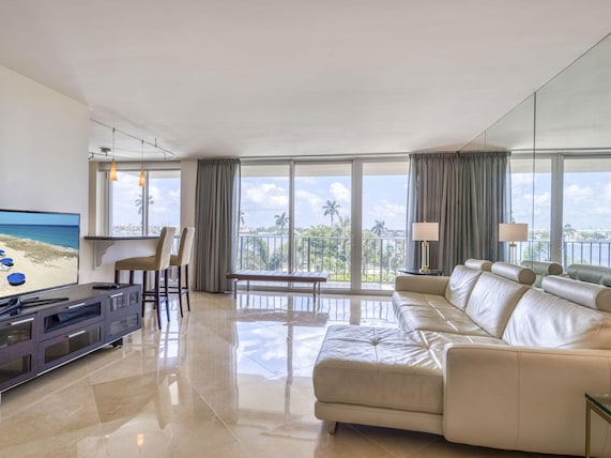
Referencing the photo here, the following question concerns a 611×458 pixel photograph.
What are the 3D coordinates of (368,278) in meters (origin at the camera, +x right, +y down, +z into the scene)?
(1.17, 0.93, 6.26)

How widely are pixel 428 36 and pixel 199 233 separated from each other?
484 centimetres

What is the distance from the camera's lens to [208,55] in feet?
8.03

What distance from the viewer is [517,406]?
64.0 inches

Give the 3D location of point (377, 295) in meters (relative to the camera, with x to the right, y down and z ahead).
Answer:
(1.22, 1.15, 5.77)

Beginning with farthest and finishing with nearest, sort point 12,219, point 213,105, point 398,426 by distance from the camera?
point 213,105 > point 12,219 > point 398,426

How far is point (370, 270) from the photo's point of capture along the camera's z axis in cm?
623

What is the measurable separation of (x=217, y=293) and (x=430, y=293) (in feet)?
11.8

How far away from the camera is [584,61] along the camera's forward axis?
255 cm

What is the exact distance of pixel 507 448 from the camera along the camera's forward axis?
1654mm

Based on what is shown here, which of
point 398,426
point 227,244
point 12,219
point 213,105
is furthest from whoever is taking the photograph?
point 227,244

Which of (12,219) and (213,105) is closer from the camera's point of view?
(12,219)

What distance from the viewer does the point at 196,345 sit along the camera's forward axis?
324cm

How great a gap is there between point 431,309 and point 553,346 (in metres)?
1.32

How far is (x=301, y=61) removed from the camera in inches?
100

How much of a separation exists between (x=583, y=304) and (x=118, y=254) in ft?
14.5

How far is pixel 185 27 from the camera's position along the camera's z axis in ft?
6.87

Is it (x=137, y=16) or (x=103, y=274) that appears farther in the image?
(x=103, y=274)

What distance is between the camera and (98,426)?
6.13 feet

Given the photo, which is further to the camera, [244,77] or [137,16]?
[244,77]

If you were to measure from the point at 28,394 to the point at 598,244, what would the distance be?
164 inches

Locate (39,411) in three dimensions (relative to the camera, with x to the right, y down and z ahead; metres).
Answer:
(-1.66, 1.14, 2.01)

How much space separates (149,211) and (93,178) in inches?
52.3
